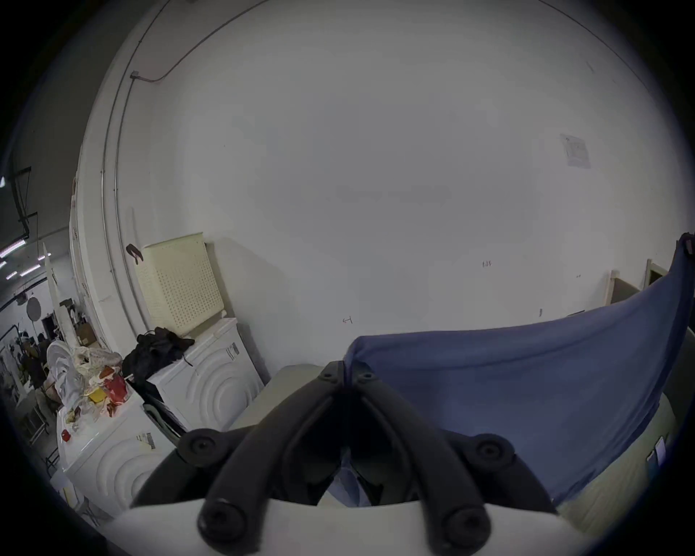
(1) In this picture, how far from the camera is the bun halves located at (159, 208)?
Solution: not in this picture
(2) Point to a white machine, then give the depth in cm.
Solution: (211, 372), 74.7 cm
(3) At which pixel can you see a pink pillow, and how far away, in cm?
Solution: not found
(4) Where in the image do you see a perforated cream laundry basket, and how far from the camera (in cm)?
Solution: (178, 282), 74.1 cm
